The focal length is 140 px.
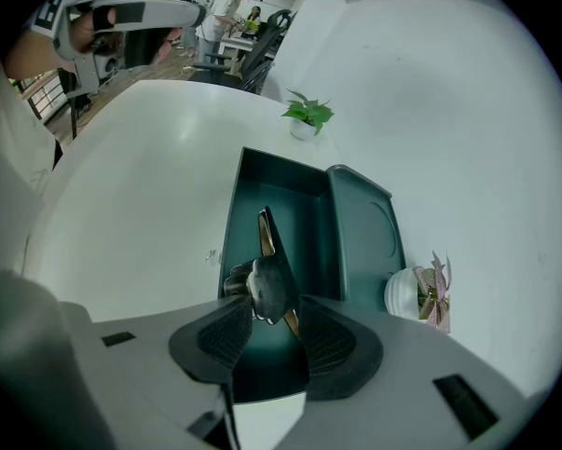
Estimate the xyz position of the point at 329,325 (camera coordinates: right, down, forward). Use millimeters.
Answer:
(30, 60, 72)

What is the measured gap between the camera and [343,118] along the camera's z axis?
339mm

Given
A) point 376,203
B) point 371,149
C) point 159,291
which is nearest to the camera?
point 159,291

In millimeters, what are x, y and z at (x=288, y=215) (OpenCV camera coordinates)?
(11, -13, 202)

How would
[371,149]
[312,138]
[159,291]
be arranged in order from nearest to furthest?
[159,291] < [371,149] < [312,138]

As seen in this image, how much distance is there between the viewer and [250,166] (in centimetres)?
17.2

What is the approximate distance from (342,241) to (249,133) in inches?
9.83

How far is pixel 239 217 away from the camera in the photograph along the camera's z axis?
17.3cm

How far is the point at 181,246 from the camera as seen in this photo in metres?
0.14

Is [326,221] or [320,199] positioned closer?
[326,221]

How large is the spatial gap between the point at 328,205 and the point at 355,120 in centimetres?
29.4

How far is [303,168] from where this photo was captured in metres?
0.18

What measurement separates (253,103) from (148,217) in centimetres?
35.1

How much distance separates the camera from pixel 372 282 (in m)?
0.14

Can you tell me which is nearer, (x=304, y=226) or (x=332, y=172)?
(x=332, y=172)

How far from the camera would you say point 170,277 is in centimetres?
12.1

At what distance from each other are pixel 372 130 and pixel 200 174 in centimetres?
36.0

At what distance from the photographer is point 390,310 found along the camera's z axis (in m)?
0.12

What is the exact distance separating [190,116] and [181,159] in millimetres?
120

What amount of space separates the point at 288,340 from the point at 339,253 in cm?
12.1

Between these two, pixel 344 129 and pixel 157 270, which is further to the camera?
pixel 344 129

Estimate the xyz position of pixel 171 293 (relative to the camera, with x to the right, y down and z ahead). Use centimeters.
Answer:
(-11.6, 7.4, 11.6)

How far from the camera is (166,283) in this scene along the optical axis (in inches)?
4.60
